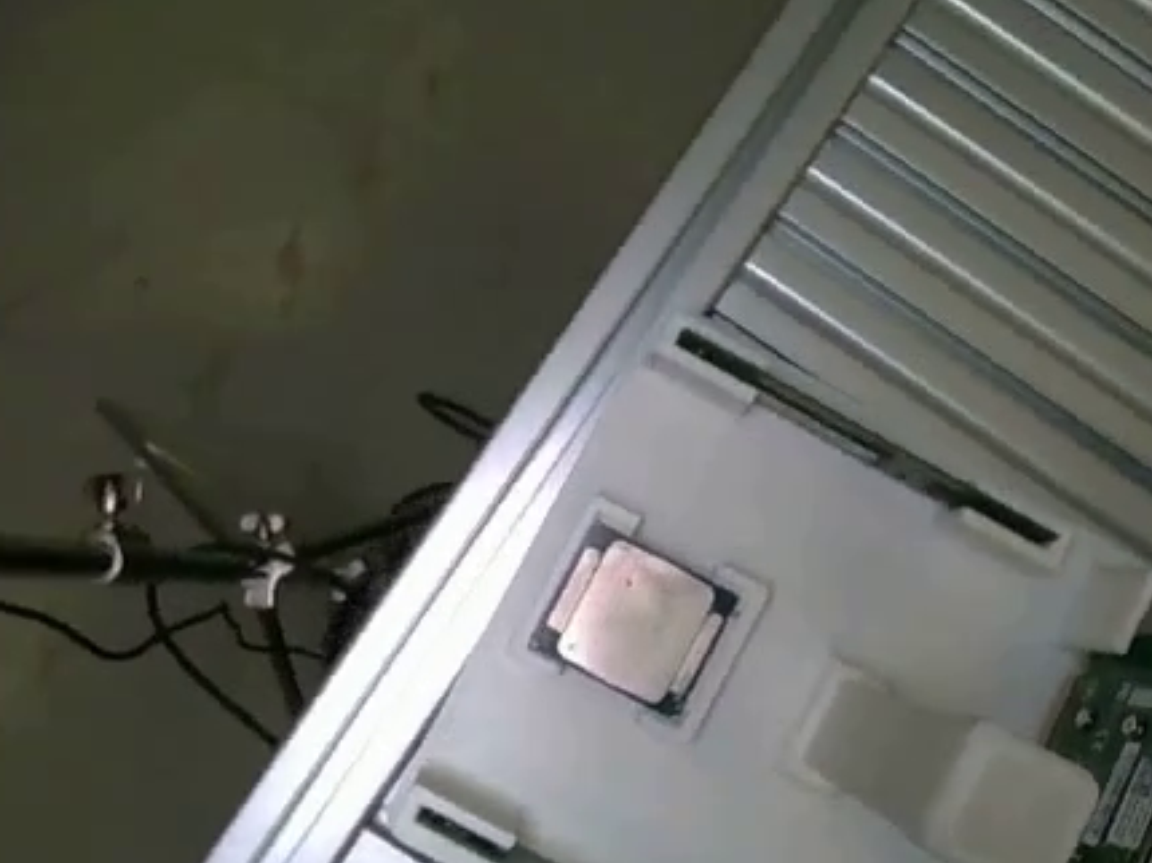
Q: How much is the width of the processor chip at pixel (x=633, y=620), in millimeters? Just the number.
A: 50
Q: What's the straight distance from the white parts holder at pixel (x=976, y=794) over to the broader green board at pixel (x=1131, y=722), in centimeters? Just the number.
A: 12.6
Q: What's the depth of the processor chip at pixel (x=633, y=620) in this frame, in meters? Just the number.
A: 0.329
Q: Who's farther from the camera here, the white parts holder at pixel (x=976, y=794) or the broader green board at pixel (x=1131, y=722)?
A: broader green board
